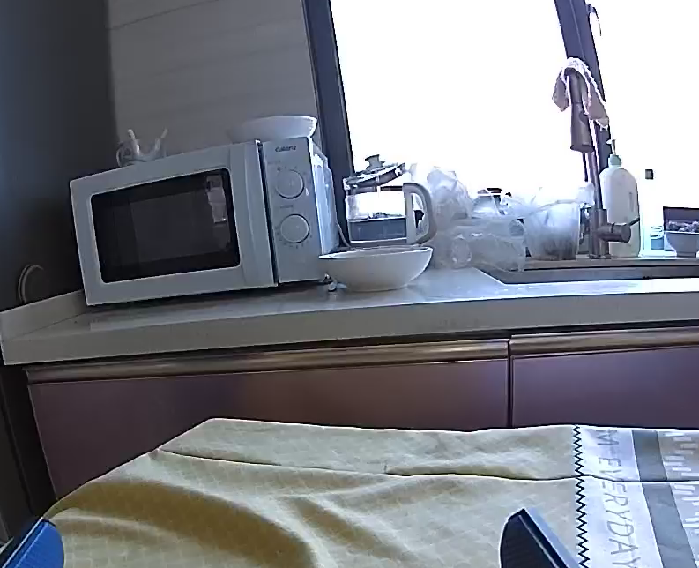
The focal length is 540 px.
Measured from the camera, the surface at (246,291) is 92.9 cm away.
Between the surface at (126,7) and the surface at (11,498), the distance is 120.0 cm.
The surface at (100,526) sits 32.0 cm from the camera.
